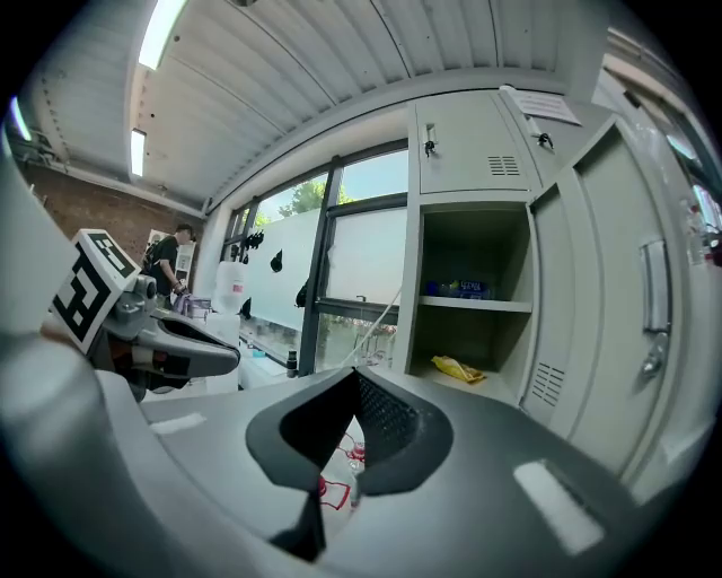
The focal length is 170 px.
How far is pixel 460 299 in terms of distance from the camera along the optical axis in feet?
1.14

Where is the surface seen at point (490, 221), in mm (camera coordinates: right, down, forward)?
(355, -170, 382)

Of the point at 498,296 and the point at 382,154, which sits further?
the point at 382,154

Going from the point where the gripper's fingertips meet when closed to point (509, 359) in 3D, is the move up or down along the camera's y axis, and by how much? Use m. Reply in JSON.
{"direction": "down", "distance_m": 0.149}

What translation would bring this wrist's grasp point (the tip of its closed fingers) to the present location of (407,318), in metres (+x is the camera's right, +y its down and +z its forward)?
(0.108, 0.020, 0.241)

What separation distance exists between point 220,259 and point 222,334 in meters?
2.42

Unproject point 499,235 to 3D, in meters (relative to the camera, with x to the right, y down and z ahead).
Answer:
(0.460, -0.162, 0.459)

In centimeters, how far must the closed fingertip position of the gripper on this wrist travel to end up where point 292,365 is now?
150.9

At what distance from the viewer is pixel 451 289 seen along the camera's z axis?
1.558 ft

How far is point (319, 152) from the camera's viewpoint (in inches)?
58.11

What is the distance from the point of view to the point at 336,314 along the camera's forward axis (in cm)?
128.2

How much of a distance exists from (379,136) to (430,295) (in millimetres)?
1530

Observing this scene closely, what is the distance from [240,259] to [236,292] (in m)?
1.37

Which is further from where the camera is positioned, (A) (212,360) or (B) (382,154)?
(B) (382,154)

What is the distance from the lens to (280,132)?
147.0 centimetres

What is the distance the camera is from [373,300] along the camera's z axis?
1188 mm

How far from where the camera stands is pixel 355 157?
145.8 cm

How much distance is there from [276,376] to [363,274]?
1144 millimetres

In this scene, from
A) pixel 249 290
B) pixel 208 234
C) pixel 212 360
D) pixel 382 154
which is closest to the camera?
pixel 212 360

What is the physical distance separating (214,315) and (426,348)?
5.075ft

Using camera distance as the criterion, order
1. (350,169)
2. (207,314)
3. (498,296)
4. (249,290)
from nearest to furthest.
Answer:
(498,296) < (207,314) < (350,169) < (249,290)

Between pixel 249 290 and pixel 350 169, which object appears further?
pixel 249 290

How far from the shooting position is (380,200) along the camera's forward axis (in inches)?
47.99

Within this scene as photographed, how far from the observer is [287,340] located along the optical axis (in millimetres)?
1618

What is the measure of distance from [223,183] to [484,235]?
381.5 cm

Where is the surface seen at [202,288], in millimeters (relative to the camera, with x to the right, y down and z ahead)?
(-2926, 76, 2515)

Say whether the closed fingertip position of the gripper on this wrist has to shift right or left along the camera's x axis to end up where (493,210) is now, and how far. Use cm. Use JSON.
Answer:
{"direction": "right", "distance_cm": 30.7}
